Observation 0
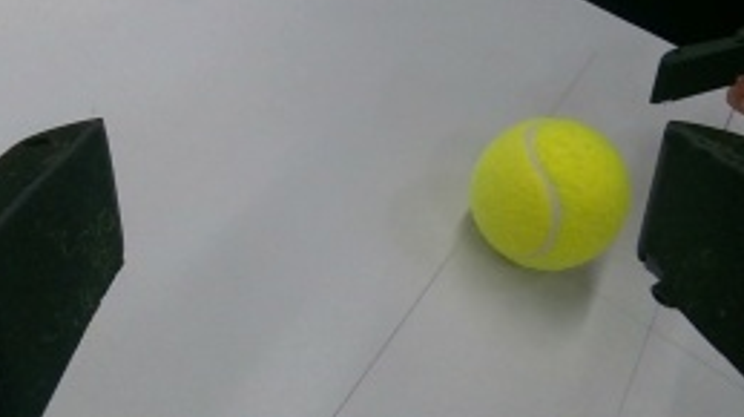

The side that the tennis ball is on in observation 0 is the right.
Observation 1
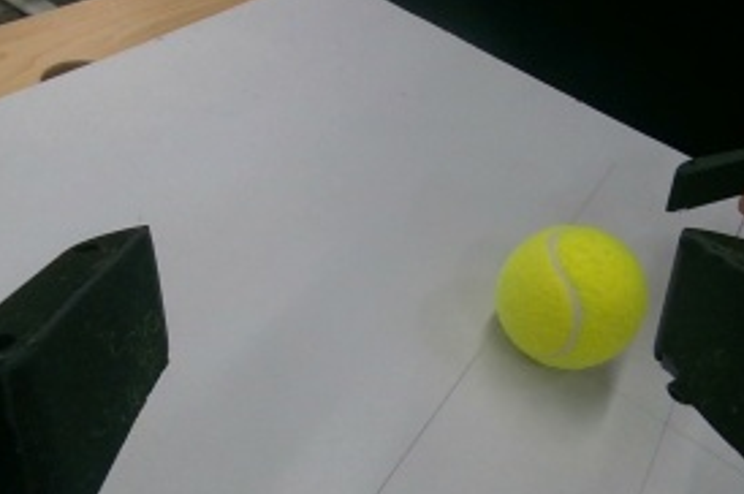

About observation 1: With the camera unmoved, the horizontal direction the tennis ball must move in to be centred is left.
